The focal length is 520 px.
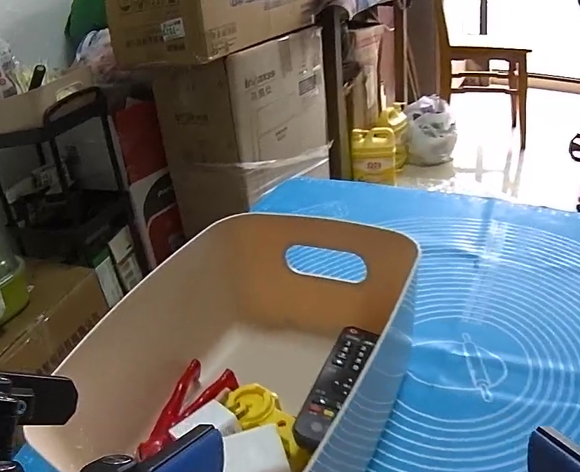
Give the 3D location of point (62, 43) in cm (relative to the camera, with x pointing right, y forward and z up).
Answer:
(-71.0, 143.0, 59.9)

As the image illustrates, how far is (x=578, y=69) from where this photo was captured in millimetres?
2830

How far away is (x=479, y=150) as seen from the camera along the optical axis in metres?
2.080

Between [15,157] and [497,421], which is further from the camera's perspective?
[15,157]

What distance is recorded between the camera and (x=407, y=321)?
1.245 ft

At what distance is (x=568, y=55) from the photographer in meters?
2.825

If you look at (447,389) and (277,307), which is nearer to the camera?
(447,389)

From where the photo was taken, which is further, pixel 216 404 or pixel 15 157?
pixel 15 157

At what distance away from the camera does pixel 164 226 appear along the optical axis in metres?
1.400

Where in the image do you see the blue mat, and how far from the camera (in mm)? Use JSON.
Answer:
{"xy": [562, 381], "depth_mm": 404}

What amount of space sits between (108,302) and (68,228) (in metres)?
0.214

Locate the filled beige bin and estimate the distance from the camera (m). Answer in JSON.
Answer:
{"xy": [378, 352], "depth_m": 0.308}

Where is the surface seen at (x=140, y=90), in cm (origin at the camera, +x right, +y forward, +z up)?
(-39.1, 128.0, 37.8)

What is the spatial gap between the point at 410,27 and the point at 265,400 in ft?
6.619

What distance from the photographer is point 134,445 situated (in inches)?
15.59

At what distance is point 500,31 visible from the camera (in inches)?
114.91

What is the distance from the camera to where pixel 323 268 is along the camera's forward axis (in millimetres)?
609

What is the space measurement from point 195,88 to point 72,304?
1.785 feet

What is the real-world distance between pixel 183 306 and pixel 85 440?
5.92 inches
